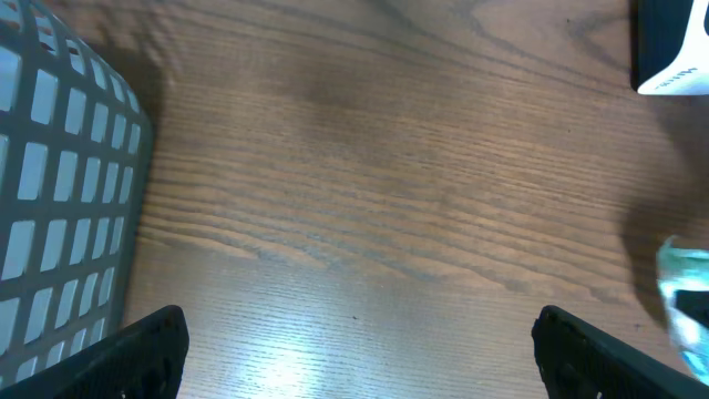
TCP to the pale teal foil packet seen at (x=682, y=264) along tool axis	166 mm
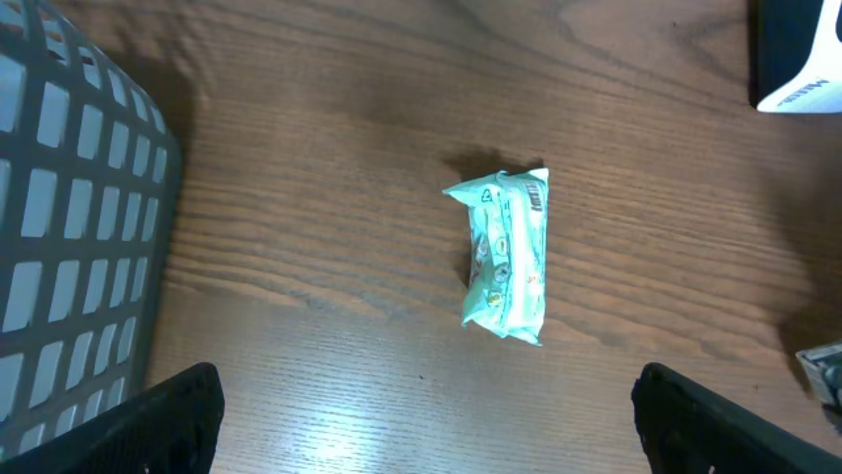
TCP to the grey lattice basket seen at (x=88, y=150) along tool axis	115 mm
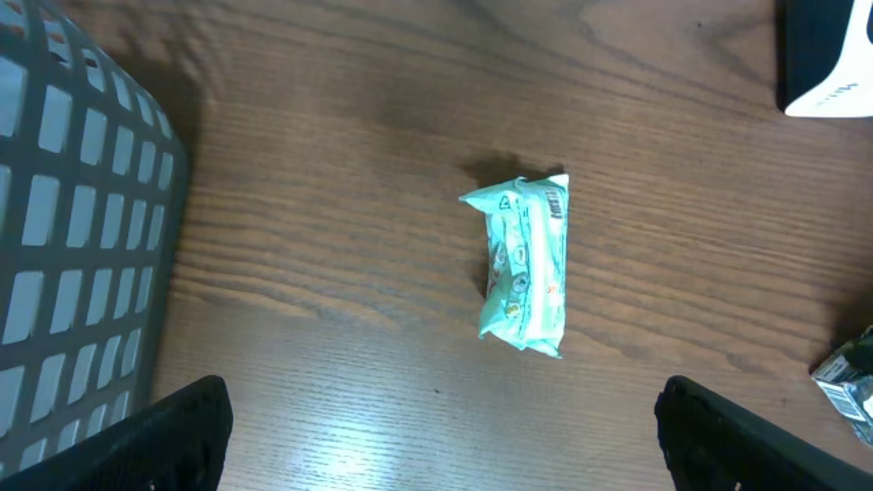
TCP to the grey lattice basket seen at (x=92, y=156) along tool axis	115 mm
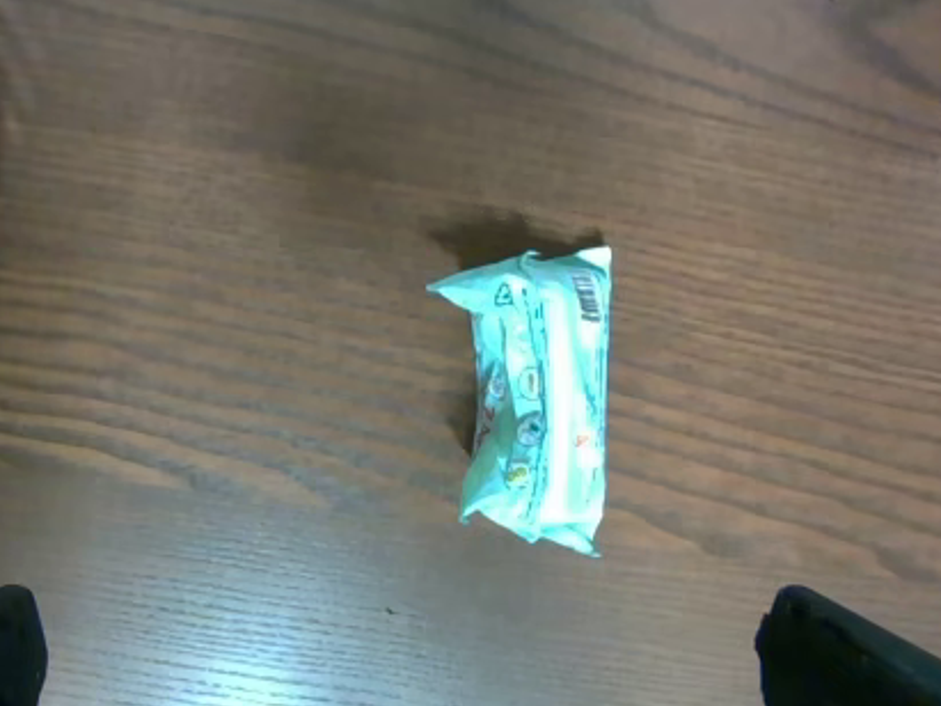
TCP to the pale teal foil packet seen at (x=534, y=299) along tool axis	195 mm
